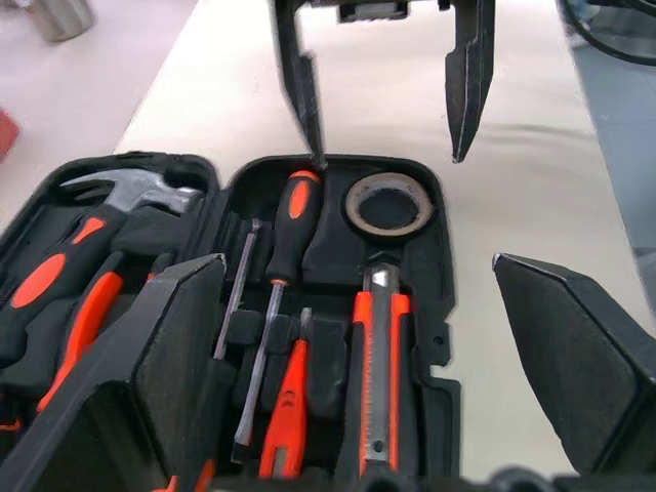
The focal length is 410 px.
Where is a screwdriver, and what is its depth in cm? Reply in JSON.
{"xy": [297, 212], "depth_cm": 25.4}
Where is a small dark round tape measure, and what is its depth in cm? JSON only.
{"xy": [385, 181], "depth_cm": 26.5}
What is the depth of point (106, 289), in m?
0.24
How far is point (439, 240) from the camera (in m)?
0.23
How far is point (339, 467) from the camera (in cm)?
17.3
